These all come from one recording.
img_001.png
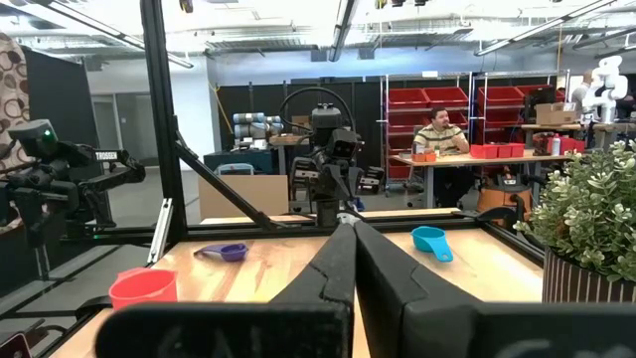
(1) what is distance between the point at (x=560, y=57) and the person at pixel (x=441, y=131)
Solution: I get 2.92 m.
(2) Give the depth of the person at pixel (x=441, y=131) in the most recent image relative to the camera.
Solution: The camera is 3.32 m from the person at pixel (x=441, y=131) in the most recent image.
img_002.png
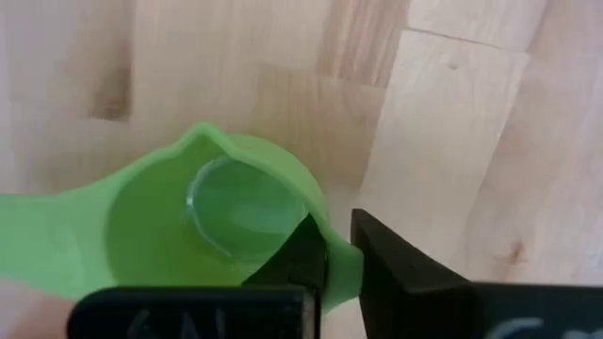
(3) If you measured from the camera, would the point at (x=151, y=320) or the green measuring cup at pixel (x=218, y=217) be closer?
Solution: The point at (x=151, y=320) is closer.
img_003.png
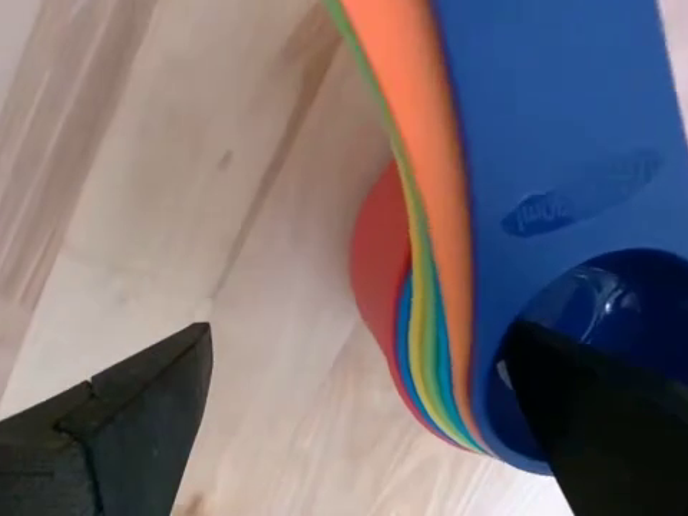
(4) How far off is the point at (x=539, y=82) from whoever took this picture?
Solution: It's about 0.07 m away.
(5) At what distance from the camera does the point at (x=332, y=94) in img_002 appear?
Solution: Estimated at 0.11 m.
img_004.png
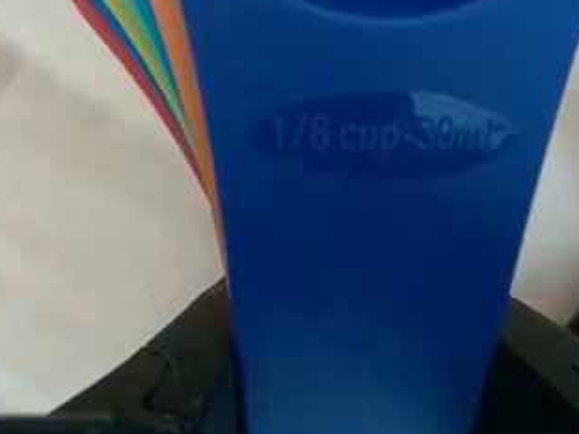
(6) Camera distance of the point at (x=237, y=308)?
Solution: Looks like 0.07 m.
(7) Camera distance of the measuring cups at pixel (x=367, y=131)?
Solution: Its depth is about 0.06 m.
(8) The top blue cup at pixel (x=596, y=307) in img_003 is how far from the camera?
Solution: The camera is 0.11 m from the top blue cup at pixel (x=596, y=307) in img_003.
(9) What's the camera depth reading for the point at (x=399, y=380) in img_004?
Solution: That's 0.08 m.
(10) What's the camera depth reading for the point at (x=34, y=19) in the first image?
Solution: 3.51 m from the camera.
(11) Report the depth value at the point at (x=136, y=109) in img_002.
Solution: Close to 0.11 m.
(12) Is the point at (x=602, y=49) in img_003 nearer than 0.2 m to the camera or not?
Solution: Yes.
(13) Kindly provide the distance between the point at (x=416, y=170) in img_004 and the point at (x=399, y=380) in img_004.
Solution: About 0.03 m, straight-line.
